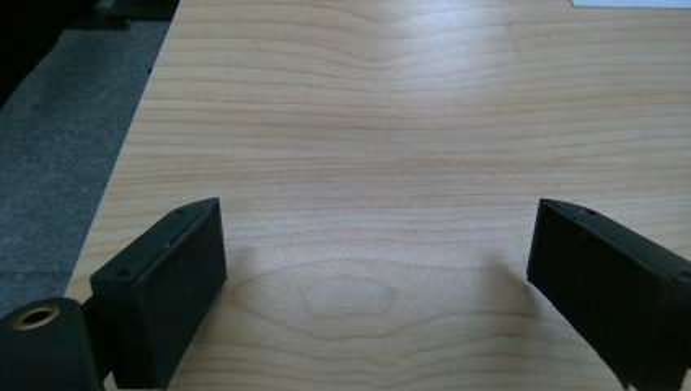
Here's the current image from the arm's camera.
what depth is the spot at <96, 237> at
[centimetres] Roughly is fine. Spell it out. eleven centimetres
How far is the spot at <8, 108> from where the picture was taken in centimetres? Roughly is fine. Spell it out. eighty-eight centimetres
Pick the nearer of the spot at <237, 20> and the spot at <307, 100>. the spot at <307, 100>
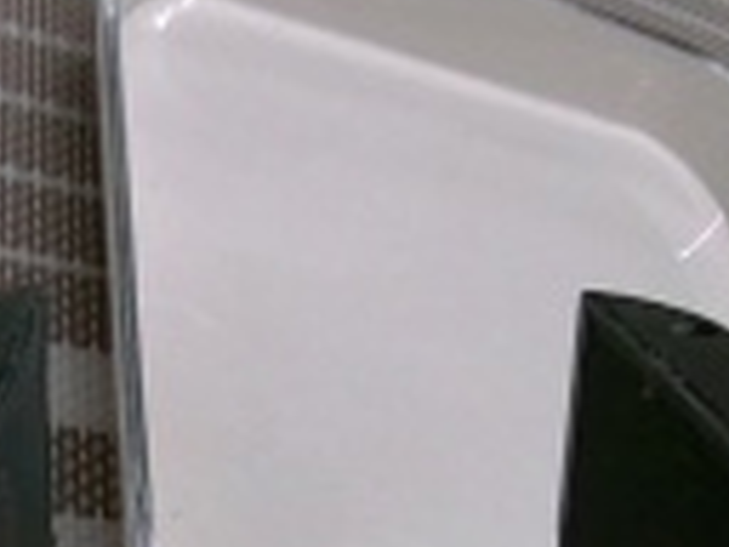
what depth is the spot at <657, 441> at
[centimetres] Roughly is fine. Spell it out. nine centimetres
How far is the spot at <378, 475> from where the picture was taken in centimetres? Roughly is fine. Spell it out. eighteen centimetres
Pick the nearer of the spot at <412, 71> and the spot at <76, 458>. the spot at <76, 458>
